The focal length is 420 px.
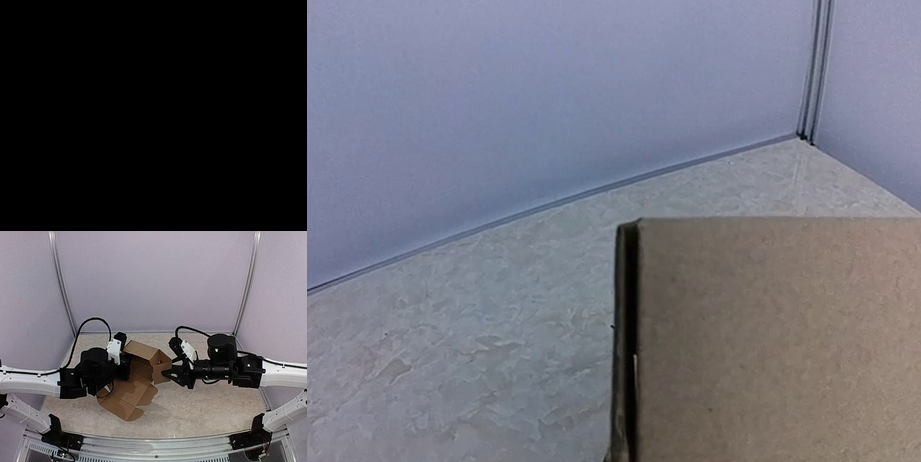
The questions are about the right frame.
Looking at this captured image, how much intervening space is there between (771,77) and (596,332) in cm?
58.9

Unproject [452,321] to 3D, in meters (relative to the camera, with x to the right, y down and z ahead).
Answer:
(-0.184, 0.101, 0.449)

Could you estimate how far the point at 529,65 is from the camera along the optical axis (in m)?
0.532

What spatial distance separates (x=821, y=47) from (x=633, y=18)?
1.376 ft

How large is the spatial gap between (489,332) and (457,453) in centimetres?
14.4

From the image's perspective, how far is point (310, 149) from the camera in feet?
1.460

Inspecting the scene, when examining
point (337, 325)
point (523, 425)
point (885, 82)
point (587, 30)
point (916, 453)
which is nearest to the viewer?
point (916, 453)

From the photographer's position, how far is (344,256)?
0.541 metres

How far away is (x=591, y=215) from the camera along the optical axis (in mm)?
599

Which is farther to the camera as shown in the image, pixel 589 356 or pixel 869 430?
pixel 589 356

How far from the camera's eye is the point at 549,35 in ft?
1.709

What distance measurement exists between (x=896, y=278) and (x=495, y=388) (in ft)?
1.277

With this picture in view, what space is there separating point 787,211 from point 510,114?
1.373 feet

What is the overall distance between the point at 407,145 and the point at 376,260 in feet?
0.607

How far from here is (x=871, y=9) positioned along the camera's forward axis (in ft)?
1.943

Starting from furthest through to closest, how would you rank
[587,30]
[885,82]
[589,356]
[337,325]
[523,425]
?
1. [885,82]
2. [587,30]
3. [337,325]
4. [589,356]
5. [523,425]

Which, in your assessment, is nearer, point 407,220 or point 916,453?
point 916,453

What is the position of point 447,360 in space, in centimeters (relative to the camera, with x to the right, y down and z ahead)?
(-17.6, 13.3, 40.6)

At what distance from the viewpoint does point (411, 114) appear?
49.4cm

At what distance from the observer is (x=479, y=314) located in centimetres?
45.9

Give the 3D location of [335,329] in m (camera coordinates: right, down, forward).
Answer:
(-0.350, 0.118, 0.442)

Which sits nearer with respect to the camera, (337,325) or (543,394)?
(543,394)

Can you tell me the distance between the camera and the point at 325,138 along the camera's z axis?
1.475 feet
